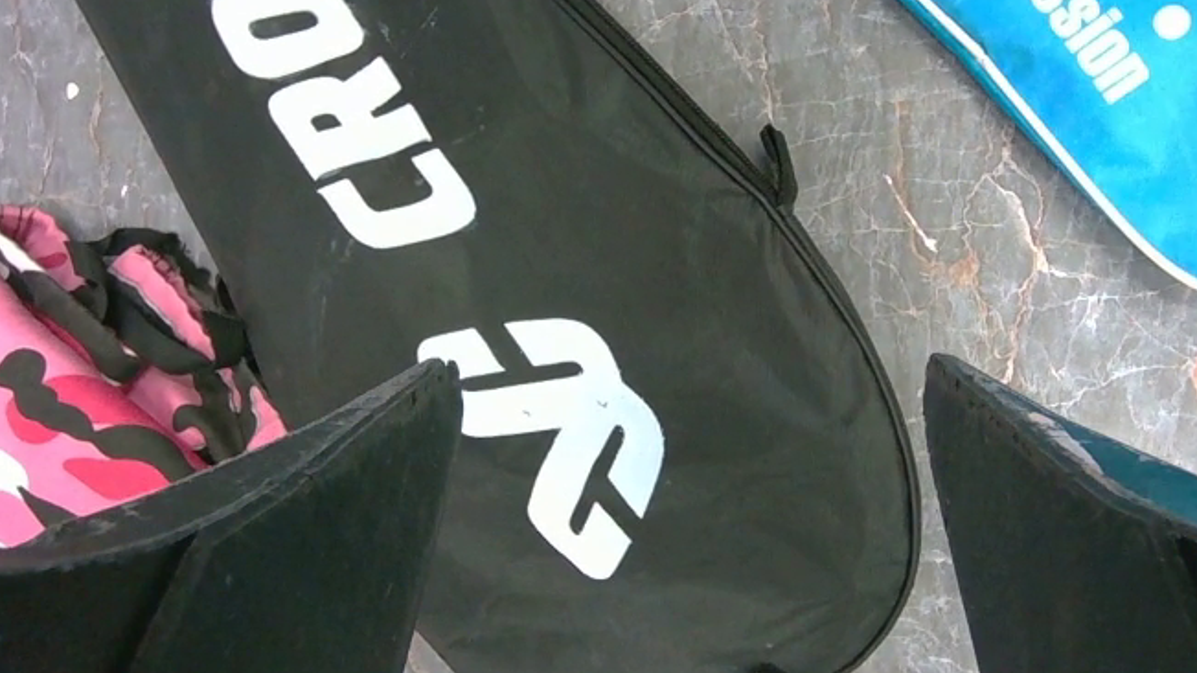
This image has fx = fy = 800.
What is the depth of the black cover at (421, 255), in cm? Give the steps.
Actual size ≈ 20.6 cm
Endpoints: (252, 340), (702, 114)
Apparent size = sqrt((702 - 252)^2 + (340 - 114)^2) = 504 px
Distance from the camera = focal length * actual size / apparent size = 800 * 20.6 / 504 = 32.7 cm
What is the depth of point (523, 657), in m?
0.308
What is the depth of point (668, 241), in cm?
29.4
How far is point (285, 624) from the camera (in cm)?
8.6
